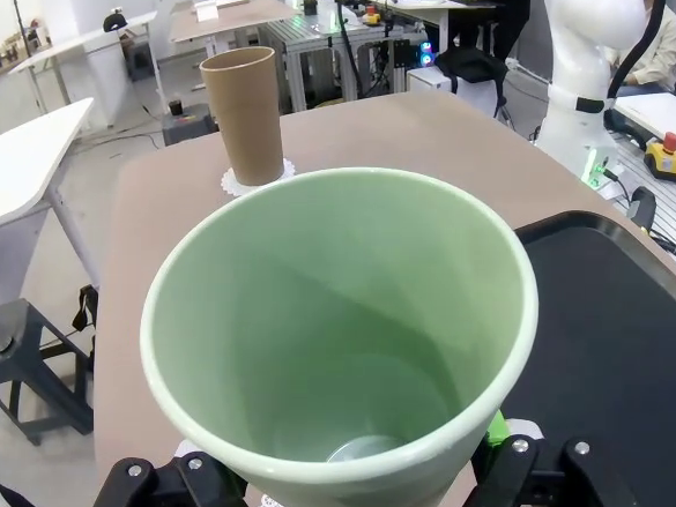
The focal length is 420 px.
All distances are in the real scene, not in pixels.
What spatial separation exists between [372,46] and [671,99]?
5.590ft

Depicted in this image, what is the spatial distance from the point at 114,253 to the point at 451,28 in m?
2.19

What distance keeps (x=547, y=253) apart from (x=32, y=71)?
356.2 centimetres

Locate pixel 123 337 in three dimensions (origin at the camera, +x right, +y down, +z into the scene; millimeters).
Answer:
(-198, 78, 346)

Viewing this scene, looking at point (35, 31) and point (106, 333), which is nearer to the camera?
point (106, 333)

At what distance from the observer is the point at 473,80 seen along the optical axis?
1.83 meters

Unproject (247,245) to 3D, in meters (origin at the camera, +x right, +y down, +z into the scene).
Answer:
(-0.026, -0.002, 0.121)

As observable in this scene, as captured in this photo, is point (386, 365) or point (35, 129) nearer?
point (386, 365)

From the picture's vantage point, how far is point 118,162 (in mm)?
2599

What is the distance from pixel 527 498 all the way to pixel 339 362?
0.285ft

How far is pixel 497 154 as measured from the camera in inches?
21.14

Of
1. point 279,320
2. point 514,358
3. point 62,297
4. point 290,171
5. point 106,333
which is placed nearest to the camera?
point 514,358

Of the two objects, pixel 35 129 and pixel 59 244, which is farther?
pixel 59 244

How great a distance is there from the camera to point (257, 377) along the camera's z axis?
13.2 centimetres

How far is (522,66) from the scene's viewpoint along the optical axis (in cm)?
343.0

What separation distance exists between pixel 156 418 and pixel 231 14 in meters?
2.02

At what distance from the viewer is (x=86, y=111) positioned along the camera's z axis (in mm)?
900

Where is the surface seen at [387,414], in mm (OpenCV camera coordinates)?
(21, 68, 167)

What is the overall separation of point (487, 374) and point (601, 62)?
0.71 meters

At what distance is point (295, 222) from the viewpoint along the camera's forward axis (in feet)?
0.41

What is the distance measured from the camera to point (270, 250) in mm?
126

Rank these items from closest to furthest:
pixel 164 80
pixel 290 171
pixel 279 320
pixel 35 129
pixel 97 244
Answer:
1. pixel 279 320
2. pixel 290 171
3. pixel 35 129
4. pixel 97 244
5. pixel 164 80

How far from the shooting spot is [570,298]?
1.113 feet
